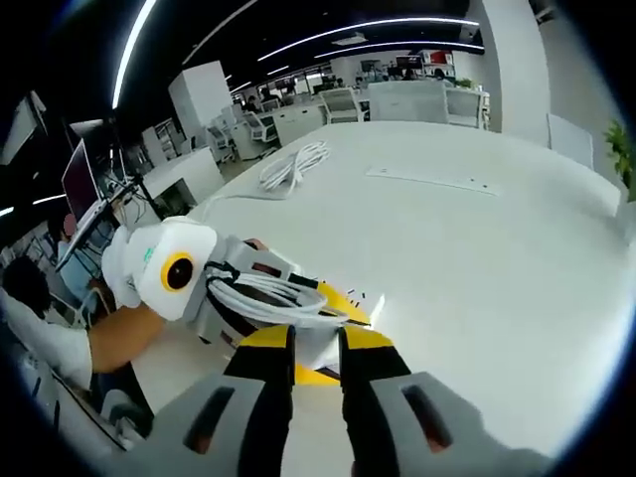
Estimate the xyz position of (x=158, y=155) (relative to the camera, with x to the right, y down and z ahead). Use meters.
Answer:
(-4.177, -2.163, 4.077)

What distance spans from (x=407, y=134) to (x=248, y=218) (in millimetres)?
593

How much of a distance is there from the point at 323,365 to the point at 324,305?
0.046m

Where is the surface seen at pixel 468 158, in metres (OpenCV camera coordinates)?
(0.391, -0.203, 0.410)

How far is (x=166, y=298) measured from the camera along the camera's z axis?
10.9 cm

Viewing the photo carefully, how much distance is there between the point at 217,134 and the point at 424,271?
467.8 centimetres

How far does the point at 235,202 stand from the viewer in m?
0.499

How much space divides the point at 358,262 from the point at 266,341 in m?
0.185

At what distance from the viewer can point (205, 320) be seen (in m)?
0.146

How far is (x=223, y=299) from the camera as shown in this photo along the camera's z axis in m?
0.125

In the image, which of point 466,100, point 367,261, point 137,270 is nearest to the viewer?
point 137,270

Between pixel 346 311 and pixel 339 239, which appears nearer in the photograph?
pixel 346 311

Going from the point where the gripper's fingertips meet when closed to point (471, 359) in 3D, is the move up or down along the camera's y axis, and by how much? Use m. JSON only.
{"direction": "down", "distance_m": 0.057}

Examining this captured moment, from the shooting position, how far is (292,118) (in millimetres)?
2573

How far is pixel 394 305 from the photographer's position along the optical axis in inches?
7.92

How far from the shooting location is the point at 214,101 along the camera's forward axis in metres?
3.526

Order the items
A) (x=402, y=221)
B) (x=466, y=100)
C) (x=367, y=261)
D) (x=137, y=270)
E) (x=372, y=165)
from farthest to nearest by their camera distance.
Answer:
(x=466, y=100) → (x=372, y=165) → (x=402, y=221) → (x=367, y=261) → (x=137, y=270)

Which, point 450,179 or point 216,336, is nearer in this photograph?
point 216,336

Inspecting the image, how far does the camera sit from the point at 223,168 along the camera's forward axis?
3694 mm

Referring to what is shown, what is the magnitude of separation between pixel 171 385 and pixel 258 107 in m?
4.799

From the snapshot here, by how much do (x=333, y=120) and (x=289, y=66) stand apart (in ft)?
11.703

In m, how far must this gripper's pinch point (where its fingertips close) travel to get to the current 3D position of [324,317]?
0.007

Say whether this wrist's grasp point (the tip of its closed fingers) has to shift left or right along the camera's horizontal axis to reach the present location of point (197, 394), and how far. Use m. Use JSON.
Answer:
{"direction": "left", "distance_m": 0.049}

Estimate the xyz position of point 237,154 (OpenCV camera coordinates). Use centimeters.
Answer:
(-162.5, -169.0, 384.2)

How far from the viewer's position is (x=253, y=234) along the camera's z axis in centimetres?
36.5

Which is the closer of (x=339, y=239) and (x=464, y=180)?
(x=339, y=239)

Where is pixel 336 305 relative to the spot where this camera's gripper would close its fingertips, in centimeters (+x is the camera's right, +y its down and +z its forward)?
(0.3, -0.5, 2.0)
